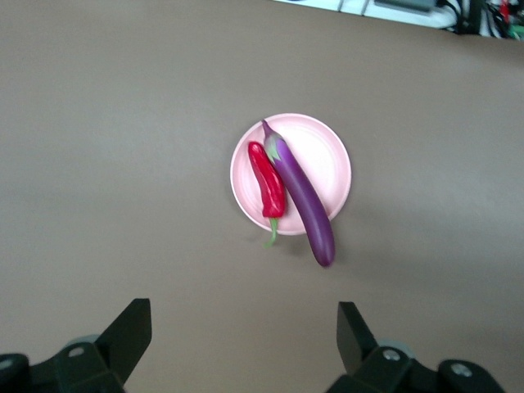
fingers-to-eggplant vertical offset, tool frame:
3 centimeters up
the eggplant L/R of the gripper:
right
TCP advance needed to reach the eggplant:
33 centimeters
